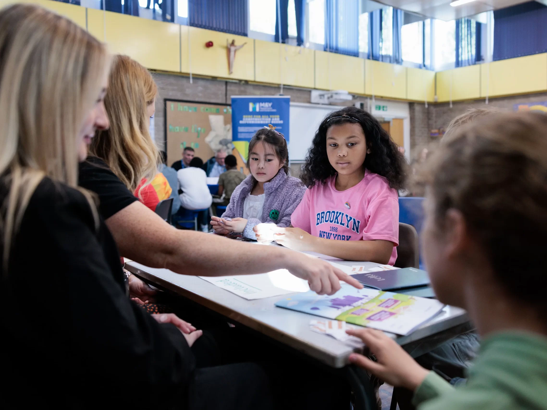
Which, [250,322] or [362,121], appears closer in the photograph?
[250,322]

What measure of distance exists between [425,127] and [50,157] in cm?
1019

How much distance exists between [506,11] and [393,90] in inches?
99.5

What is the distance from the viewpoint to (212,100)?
7034mm

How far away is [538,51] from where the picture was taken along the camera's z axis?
823cm

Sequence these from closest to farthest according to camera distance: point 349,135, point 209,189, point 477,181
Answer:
point 477,181 < point 349,135 < point 209,189

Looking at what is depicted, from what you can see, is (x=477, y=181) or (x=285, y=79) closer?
(x=477, y=181)

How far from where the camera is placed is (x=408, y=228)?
6.89ft

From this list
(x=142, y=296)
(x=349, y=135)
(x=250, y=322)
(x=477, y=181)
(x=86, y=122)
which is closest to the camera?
(x=477, y=181)

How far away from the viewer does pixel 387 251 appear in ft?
6.30

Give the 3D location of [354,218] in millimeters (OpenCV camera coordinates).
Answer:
(391, 67, 2129)

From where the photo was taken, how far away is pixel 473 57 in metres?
9.08

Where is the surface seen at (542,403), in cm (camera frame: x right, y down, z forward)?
(30, 22, 48)

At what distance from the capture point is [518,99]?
8.68 meters

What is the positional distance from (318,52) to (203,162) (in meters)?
2.93

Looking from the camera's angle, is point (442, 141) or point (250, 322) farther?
point (250, 322)

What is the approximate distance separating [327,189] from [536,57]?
785 centimetres

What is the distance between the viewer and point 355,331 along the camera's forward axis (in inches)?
36.6

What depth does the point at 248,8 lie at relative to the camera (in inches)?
281

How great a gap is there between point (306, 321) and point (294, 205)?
1.74 meters

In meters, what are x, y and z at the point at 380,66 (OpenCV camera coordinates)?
(2.12, -2.73, 8.71)

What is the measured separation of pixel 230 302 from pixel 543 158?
0.87 meters

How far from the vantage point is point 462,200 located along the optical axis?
1.90 feet
